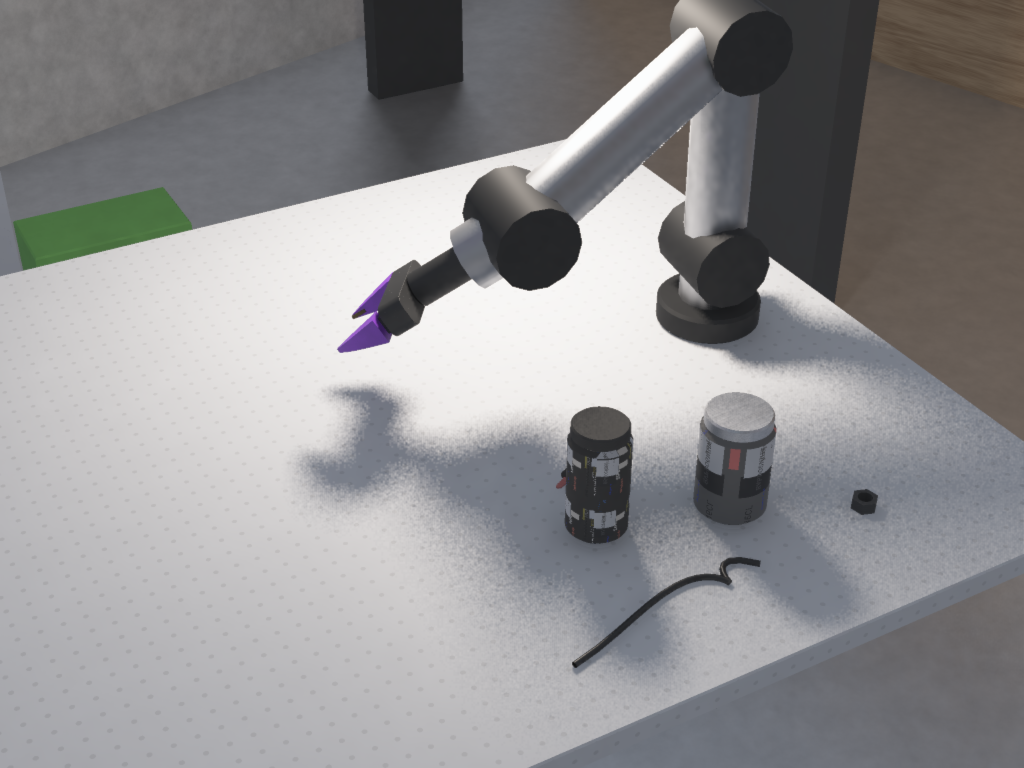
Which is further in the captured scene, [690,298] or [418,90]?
[418,90]

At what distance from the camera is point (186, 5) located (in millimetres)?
4544

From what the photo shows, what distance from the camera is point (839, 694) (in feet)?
8.652

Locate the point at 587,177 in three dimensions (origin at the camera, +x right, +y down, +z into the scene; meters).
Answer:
(0.083, -0.226, 1.641)

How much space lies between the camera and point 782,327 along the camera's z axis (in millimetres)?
1913

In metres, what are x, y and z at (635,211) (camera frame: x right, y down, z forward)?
(0.178, -0.249, 2.166)

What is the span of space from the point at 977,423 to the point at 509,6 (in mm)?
3909

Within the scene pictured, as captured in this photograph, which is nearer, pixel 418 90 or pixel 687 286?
pixel 687 286

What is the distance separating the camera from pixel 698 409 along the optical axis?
1.765 metres

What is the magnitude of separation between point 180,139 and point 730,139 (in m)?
3.011

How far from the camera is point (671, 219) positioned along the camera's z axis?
1880mm

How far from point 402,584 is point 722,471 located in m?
0.348

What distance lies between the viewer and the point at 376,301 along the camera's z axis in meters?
1.769

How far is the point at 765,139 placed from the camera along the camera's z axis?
3531 millimetres

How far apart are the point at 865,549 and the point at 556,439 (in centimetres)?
36.9

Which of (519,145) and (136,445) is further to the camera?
(519,145)

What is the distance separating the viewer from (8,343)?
187.6 centimetres

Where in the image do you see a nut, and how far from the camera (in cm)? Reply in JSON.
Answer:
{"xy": [864, 501], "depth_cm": 162.4}
